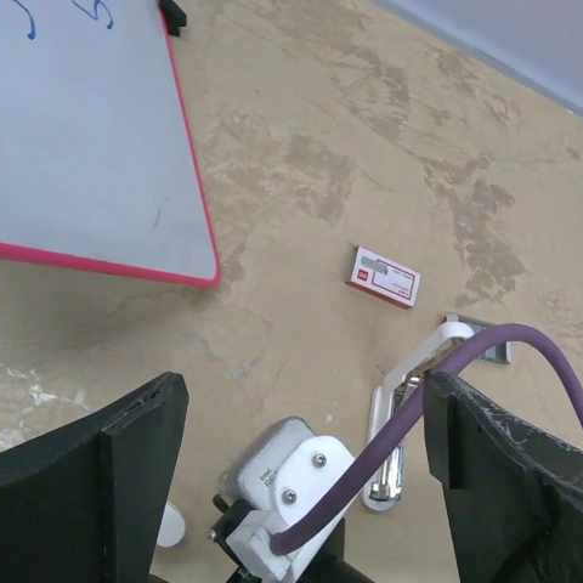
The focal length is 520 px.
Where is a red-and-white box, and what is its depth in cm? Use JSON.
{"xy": [381, 278], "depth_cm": 48.8}
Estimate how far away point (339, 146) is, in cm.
52.7
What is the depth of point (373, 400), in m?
0.46
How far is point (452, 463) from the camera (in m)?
0.12
